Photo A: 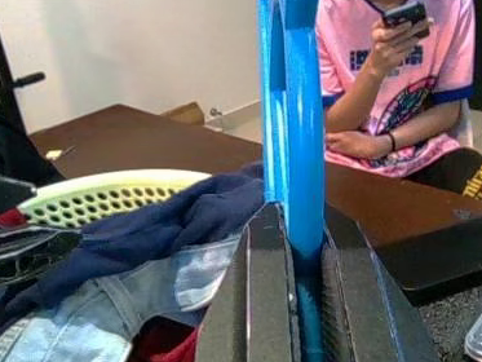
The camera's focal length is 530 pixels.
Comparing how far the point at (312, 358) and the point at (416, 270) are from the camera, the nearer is the point at (312, 358).
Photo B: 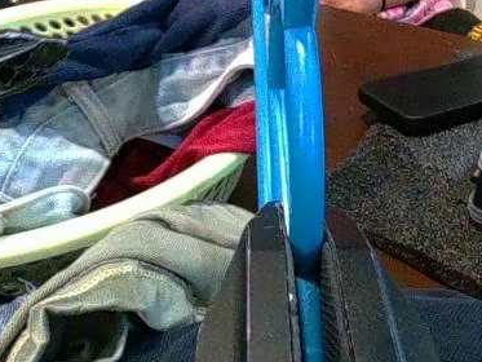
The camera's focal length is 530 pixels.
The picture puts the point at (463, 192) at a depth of 12 inches.
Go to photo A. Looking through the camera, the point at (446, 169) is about 44 inches away.
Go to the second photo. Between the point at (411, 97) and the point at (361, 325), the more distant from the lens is the point at (411, 97).
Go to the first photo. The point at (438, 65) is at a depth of 44 inches.
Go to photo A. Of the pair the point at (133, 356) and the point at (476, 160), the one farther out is the point at (476, 160).
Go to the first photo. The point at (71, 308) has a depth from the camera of 12 inches.
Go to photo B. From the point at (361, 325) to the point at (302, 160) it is 1 inch.
